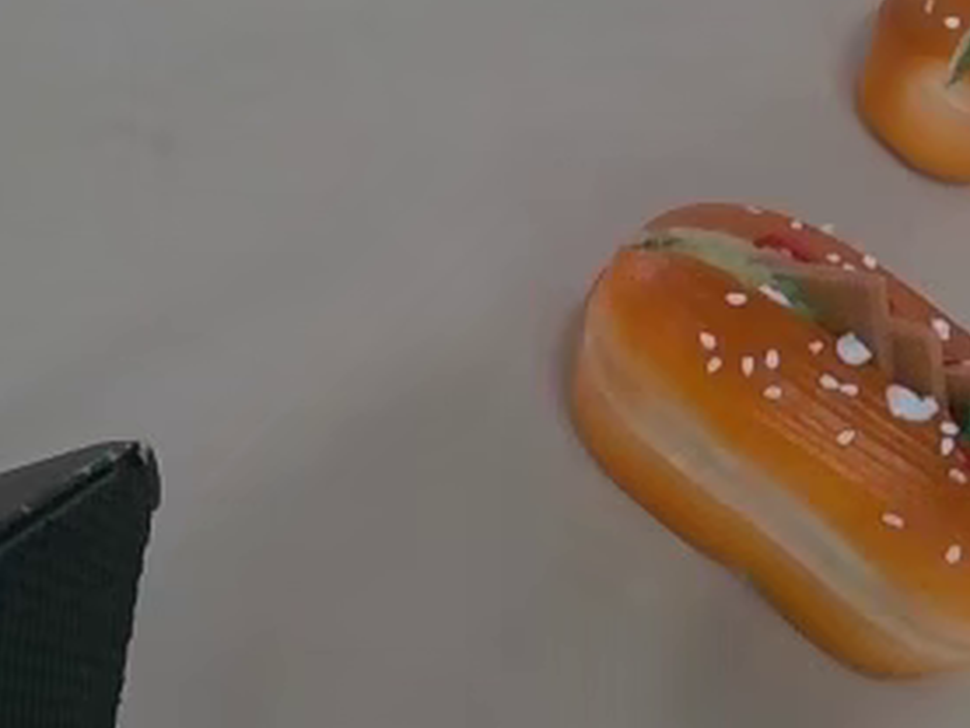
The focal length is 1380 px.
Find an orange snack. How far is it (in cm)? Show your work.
Position in the image: (765, 390)
Edge pixels: (735, 565), (937, 310)
Size in the image = √((937 - 735)² + (565 - 310)²) = 325 px
True size ≈ 4.7 cm
Distance = focal length × true size / size in the image = 1380 × 4.7 / 325 = 20.0 cm
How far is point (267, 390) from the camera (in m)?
0.195
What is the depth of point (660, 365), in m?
0.194
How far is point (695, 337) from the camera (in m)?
0.192
